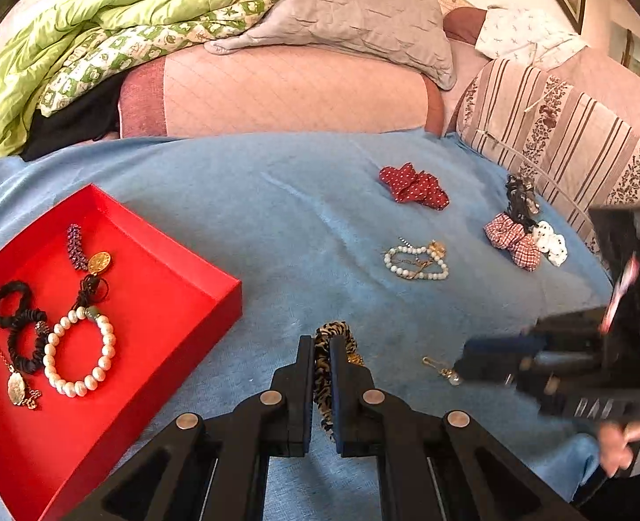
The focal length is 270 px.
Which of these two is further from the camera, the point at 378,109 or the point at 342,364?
the point at 378,109

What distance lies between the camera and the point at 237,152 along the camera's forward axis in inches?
14.75

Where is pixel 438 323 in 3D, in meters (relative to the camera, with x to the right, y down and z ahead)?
(0.100, 0.053, 0.210)

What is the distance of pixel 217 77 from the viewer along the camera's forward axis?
39.4 cm

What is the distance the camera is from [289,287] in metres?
0.212

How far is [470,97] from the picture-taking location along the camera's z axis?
0.590 meters

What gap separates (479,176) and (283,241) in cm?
47.7

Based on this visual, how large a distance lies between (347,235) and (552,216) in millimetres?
500

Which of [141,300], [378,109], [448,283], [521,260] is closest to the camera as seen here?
[141,300]

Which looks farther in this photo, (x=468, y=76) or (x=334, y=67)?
(x=468, y=76)

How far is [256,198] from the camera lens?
0.961 feet

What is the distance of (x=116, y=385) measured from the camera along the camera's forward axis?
0.123 meters

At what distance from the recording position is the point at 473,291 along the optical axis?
9.74 inches

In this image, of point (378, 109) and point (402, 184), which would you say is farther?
point (378, 109)

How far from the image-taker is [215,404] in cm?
13.5

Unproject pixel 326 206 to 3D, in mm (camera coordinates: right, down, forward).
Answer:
(7, -60, 303)

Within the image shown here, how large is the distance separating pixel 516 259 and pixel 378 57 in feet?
1.825

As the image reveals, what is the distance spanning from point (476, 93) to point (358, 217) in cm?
64.2

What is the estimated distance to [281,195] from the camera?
305 mm

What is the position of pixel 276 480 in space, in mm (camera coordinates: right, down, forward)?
(-24, 116, 109)

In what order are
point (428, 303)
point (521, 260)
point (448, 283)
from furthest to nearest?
point (521, 260) → point (448, 283) → point (428, 303)

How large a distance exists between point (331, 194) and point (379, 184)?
0.282 feet

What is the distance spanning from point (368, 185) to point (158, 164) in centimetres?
30.1
